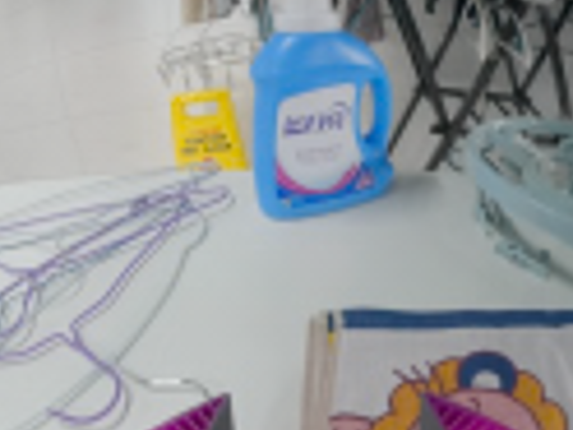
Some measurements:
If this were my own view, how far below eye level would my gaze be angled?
32°
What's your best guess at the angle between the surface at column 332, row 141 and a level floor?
87°
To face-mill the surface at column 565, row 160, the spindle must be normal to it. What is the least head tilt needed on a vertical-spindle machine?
7°
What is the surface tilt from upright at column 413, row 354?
85°
